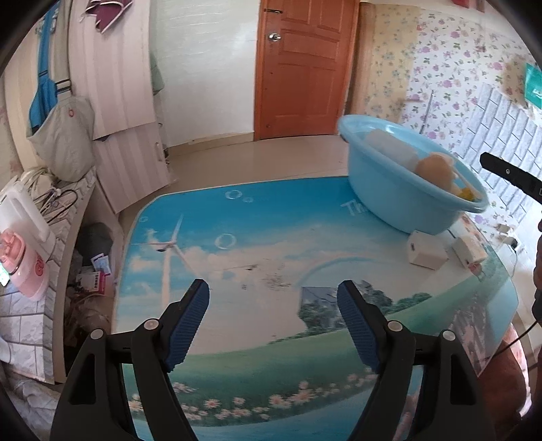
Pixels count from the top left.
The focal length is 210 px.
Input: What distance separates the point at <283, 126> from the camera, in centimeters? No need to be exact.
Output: 163 cm
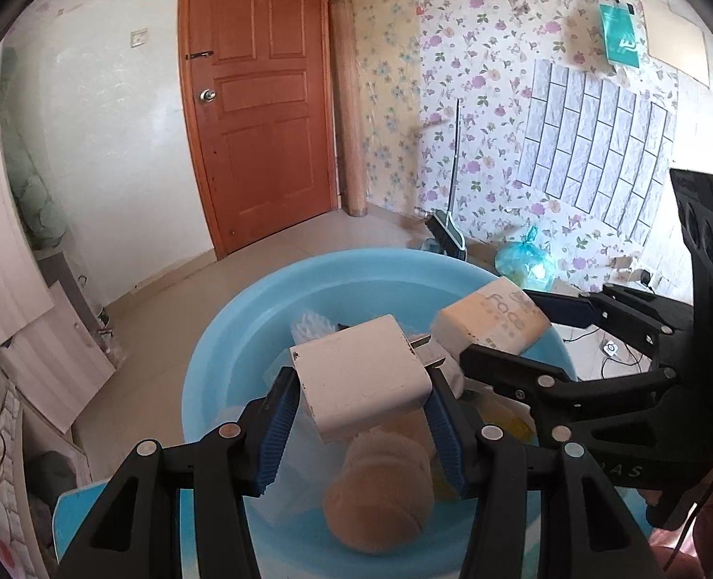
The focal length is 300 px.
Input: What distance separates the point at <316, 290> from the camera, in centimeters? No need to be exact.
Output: 26 cm
